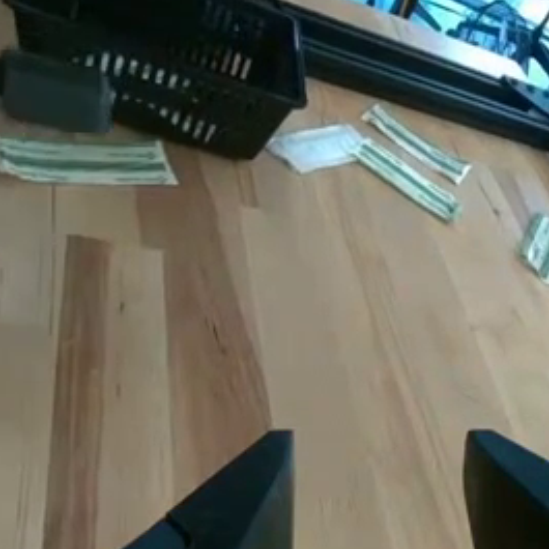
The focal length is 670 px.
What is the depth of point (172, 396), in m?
0.28
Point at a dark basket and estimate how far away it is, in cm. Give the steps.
Position in the image: (185, 102)
Endpoints: (6, 0), (304, 101)
Apparent span = sqrt((304 - 6)**2 + (101 - 0)**2) = 315 px
Real span ~ 15.4 cm
Distance from the camera = focal length * real span / apparent span = 670 * 15.4 / 315 = 32.8 cm
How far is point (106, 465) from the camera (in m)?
0.24
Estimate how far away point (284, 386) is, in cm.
30.3
